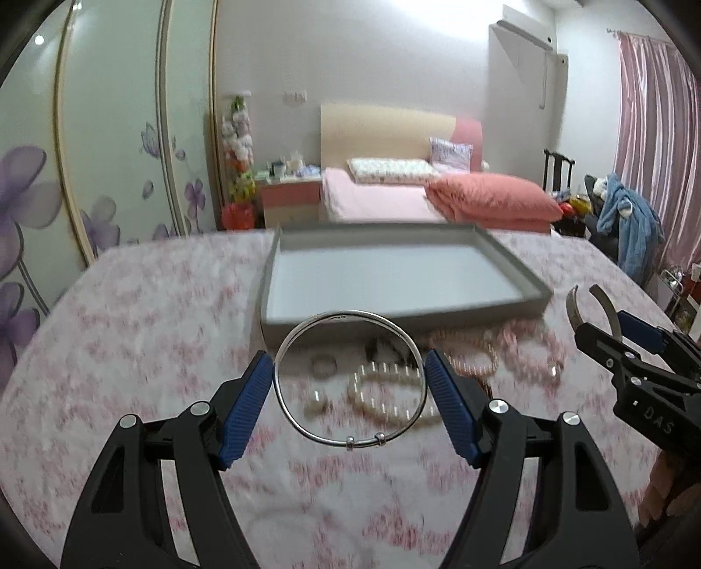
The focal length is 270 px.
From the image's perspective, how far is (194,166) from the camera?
1517mm

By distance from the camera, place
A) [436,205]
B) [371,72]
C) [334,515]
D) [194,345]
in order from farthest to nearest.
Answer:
[371,72] → [436,205] → [194,345] → [334,515]

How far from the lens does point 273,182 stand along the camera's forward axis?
184.6 centimetres

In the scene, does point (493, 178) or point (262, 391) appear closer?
point (262, 391)

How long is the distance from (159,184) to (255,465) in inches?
59.77

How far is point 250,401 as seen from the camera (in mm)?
87

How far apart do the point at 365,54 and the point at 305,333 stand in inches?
94.31

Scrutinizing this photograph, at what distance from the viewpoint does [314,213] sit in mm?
2007

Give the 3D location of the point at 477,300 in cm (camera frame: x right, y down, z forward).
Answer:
(15.4, 1.9, 30.0)

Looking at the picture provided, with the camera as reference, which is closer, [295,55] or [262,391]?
[262,391]

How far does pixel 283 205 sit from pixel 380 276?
1795mm

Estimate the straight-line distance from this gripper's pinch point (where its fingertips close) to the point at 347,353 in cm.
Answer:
10.9

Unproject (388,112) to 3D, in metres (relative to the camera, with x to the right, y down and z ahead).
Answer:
(0.321, -1.420, 1.897)

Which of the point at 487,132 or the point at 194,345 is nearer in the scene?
the point at 194,345

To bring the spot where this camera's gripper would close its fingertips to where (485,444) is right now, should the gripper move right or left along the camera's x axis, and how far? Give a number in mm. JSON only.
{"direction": "right", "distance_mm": 39}

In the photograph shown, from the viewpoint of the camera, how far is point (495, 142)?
7.116ft

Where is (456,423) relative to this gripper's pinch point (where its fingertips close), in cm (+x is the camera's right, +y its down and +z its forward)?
(3.5, 1.1, -5.5)

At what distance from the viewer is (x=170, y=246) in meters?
0.403

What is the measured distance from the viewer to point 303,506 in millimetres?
125

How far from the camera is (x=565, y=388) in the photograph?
188mm

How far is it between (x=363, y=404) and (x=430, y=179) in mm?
1917

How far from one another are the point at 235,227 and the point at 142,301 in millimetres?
1753

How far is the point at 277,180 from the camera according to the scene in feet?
6.086

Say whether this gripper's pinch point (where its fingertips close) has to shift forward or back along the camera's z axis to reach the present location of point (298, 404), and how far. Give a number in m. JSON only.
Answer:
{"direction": "forward", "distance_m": 0.060}

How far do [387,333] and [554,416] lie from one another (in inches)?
7.11

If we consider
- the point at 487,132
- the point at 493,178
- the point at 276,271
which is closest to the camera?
the point at 276,271

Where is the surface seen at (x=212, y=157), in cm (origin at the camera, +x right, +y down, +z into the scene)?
(-111.7, -103.0, 182.1)
